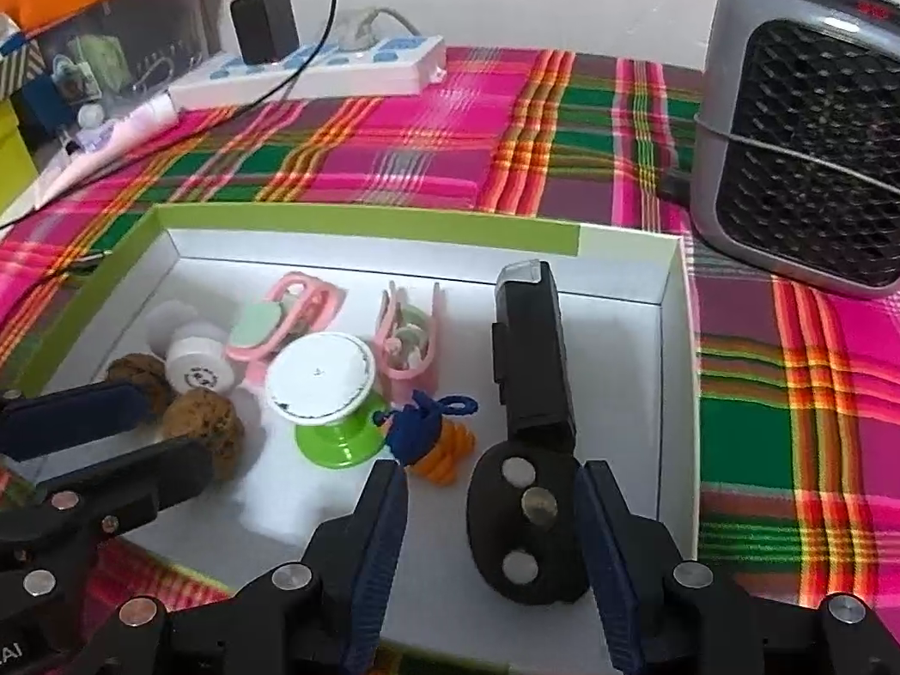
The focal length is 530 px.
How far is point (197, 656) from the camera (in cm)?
6.1
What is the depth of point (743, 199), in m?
0.189
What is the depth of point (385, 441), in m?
0.153
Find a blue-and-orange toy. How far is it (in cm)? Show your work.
Location: (420, 431)
Endpoints: (383, 432), (475, 443)
Size in pixels = sqrt((475 - 383)**2 + (443 - 432)**2) = 93 px
Physical size ~ 2.9 cm
Distance from the camera = focal length * physical size / size in pixels = 530 * 2.9 / 93 = 16.5 cm
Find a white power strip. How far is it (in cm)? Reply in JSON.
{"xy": [396, 66], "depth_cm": 33.9}
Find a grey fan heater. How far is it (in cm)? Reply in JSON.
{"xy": [835, 117], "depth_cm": 14.9}
